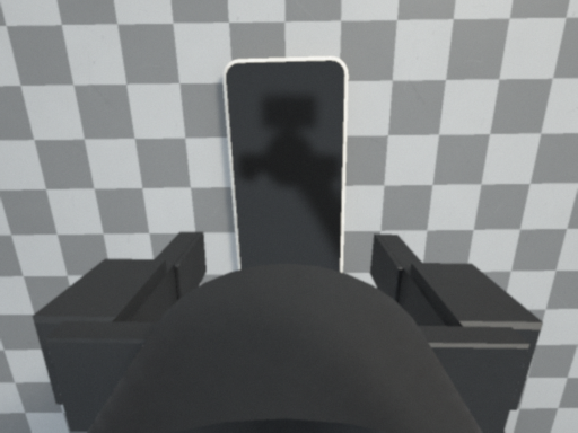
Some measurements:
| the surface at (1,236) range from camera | 0.228 meters |
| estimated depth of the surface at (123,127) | 0.205 meters |
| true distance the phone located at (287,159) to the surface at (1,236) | 0.210 meters |
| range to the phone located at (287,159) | 0.203 meters |
